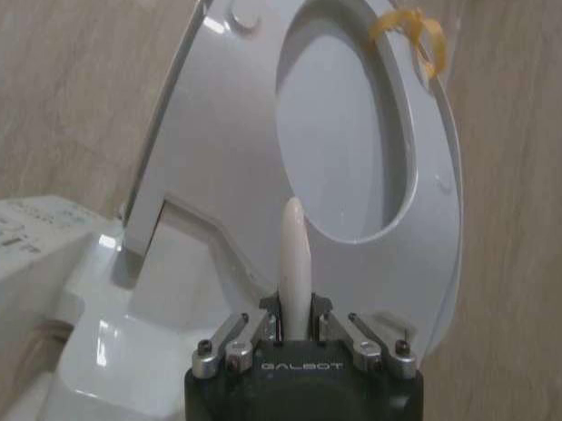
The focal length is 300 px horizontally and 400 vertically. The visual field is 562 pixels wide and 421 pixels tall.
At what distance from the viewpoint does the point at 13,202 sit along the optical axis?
0.858ft

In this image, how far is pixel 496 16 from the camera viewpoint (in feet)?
2.810

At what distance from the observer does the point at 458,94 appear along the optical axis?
89.0cm

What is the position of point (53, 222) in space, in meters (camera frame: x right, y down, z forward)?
(-0.205, 0.008, 0.264)

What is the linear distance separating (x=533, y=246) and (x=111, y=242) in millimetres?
731

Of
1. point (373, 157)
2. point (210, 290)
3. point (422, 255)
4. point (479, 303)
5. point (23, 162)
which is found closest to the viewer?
point (210, 290)

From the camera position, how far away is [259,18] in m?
0.328

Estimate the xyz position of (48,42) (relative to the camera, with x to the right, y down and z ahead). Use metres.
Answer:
(-0.428, -0.232, 0.545)

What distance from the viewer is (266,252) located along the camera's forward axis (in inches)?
12.16

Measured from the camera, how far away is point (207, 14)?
0.976 feet

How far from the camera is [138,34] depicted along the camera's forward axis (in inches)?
23.81

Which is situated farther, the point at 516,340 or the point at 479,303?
the point at 479,303

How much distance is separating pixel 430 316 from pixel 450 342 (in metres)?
0.373

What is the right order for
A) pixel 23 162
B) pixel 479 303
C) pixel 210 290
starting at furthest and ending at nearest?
1. pixel 479 303
2. pixel 23 162
3. pixel 210 290

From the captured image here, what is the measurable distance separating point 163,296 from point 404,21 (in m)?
0.464

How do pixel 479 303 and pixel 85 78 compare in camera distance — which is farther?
pixel 479 303

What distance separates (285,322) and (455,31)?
1.084 metres

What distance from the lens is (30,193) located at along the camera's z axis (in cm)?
51.0

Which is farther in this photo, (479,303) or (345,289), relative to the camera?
(479,303)

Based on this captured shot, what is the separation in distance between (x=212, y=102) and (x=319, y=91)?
196 millimetres

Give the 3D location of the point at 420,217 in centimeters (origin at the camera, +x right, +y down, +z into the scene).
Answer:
(17.8, 0.7, 37.5)

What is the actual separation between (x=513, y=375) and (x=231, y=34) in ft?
2.137

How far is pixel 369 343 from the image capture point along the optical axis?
0.133 m
